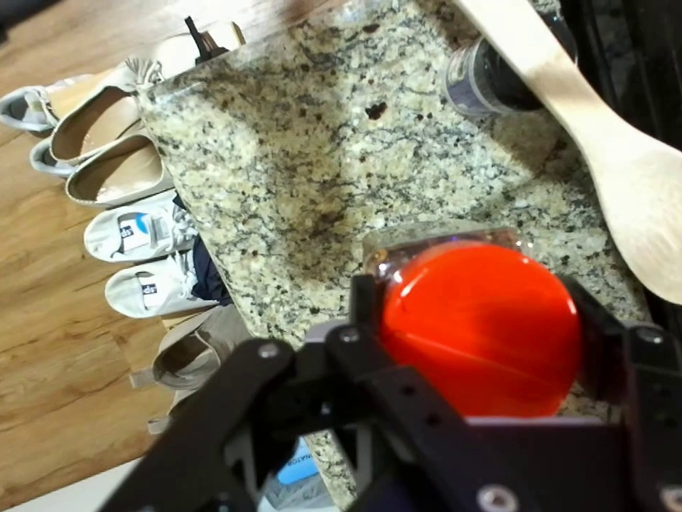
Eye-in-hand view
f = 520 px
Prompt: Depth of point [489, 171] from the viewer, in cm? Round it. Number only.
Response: 35

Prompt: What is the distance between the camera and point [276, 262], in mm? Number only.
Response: 371

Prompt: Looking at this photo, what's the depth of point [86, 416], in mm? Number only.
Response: 1338

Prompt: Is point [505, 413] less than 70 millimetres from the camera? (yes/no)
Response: No

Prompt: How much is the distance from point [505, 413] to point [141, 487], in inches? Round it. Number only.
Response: 4

